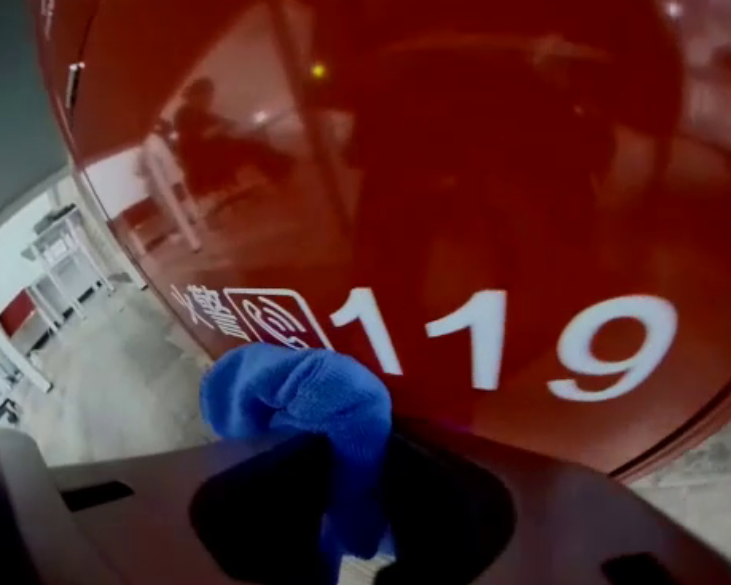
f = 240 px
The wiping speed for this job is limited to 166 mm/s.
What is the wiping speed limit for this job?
166 mm/s
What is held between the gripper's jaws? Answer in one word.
Cloth
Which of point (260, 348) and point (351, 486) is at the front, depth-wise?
Point (351, 486) is in front.
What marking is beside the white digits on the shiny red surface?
There are white Chinese characters and a white boxed telephone symbol beside the digits.
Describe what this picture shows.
A dark gripper holds a blue cloth against a glossy red surface with white lettering and the number 119, with a pale floor and some white furniture in the background.
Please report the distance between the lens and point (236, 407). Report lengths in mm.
Its depth is about 101 millimeters.
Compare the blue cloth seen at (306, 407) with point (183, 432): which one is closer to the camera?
The blue cloth seen at (306, 407) is closest.
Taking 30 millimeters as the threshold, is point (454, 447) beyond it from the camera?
yes
